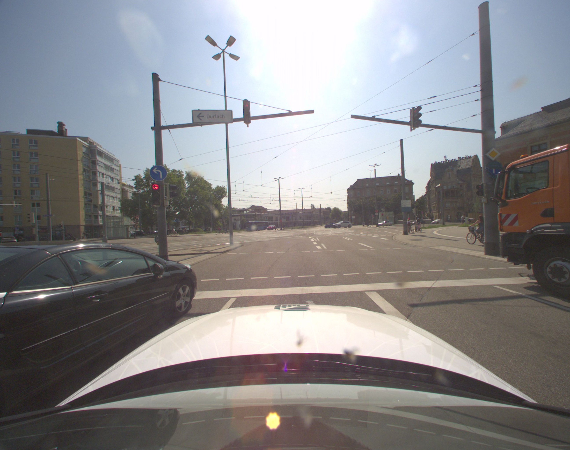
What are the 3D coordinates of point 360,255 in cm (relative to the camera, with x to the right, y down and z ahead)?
(341, 151, 1010)

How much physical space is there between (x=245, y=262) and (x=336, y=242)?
1004cm

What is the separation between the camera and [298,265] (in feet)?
26.5

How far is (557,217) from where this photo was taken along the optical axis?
4.25 meters

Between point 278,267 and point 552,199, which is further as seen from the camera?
point 278,267

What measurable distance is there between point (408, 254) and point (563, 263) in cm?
598

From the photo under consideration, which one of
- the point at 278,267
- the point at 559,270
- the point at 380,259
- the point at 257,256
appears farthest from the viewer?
the point at 257,256

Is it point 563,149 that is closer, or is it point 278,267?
point 563,149

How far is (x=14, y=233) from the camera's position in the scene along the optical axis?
45.2 metres

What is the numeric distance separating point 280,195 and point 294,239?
37.3 metres

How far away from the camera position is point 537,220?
4626 millimetres

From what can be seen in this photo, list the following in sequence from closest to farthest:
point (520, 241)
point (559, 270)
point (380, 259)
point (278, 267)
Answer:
1. point (559, 270)
2. point (520, 241)
3. point (278, 267)
4. point (380, 259)

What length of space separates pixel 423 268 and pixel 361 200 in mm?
75732

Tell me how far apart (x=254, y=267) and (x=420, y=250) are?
30.7 ft

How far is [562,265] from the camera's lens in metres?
4.19

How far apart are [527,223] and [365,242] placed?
1191 cm

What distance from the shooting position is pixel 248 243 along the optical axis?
17.8m

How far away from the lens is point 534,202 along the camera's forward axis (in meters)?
4.65

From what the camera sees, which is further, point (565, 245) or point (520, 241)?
point (520, 241)

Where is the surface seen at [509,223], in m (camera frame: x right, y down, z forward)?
(5.41, -0.01, 5.23)

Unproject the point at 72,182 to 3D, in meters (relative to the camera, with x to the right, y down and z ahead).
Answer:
(-48.56, -9.10, 47.83)

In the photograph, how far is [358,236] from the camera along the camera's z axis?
22691mm

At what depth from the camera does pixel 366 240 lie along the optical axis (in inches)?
745
